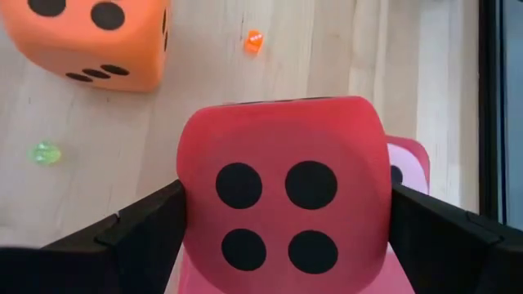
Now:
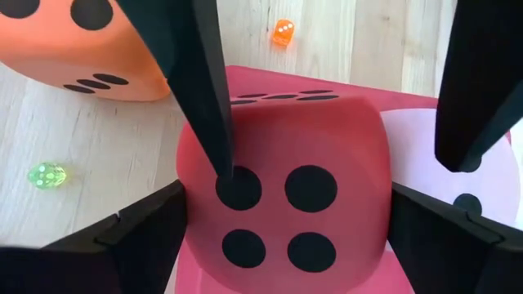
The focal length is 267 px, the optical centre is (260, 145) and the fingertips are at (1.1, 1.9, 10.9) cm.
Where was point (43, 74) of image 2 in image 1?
[54, 62]
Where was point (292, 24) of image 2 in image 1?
[261, 35]
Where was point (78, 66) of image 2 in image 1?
[90, 57]
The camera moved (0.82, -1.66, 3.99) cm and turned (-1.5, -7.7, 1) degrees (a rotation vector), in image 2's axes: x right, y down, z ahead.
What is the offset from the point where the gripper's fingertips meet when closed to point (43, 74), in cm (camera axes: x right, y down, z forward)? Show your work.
Match in image 1: (54, 62)
Lens distortion: small
With the camera's turn undone = (54, 62) rotated by (1.5, 7.7, -1) degrees = (104, 65)
Shift in x = 104 - 43 = 61 px
Pixels from centre = 104 - 260 = -156 px
Depth = (focal length * move right - pixels from centre * move ahead) / shift = (267 * 0.82 - (-156) * 3.99) / 61 = (218.94 - (-622.44)) / 61 = 841.38 / 61 = 13.8 cm
Right of the camera = (x - centre x) * depth / focal length = (43 - 260) * 13.8 / 267 = -11.2 cm
Down from the camera = (y - centre y) * depth / focal length = (74 - 145) * 13.8 / 267 = -3.7 cm
Offset = (right, down, depth) - fingertips = (-11.2, -3.7, 13.8) - (1.1, 1.9, 10.9) = (-12.3, -5.6, 2.9) cm
Between the fingers? no
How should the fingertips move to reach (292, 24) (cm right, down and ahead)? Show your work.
Match in image 1: (261, 35)
Lens distortion: small
With the camera's turn undone = (261, 35) rotated by (1.5, 7.7, -1) degrees = (295, 25)
Shift in x = 295 - 292 = 3 px, too small to triangulate
Estimated depth: about 20.7 cm
Right of the camera = (x - centre x) * depth / focal length = (292 - 260) * 20.7 / 267 = 2.5 cm
Down from the camera = (y - centre y) * depth / focal length = (24 - 145) * 20.7 / 267 = -9.4 cm
Offset = (right, down, depth) - fingertips = (2.5, -9.4, 20.7) - (1.1, 1.9, 10.9) = (1.4, -11.3, 9.8) cm
Between the fingers? no
